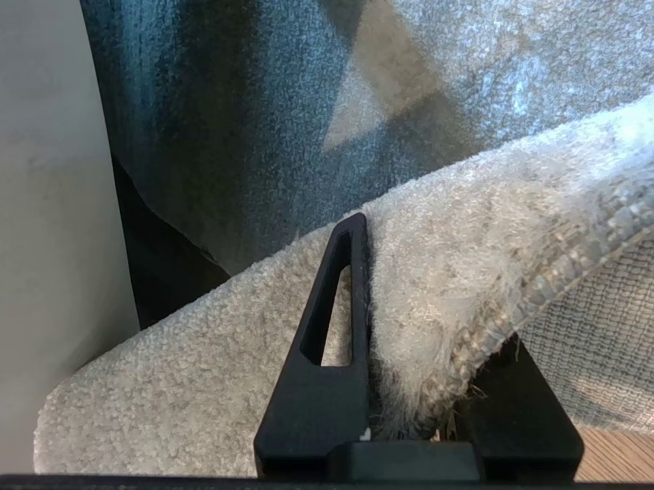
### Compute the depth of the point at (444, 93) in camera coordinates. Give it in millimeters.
about 226 millimeters

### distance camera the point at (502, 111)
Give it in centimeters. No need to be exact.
about 21 centimeters

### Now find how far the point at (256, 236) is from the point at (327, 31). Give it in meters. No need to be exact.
about 0.21 meters

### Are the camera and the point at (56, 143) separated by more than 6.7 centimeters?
yes

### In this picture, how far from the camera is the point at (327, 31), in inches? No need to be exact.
about 10 inches

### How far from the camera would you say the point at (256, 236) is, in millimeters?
about 425 millimeters

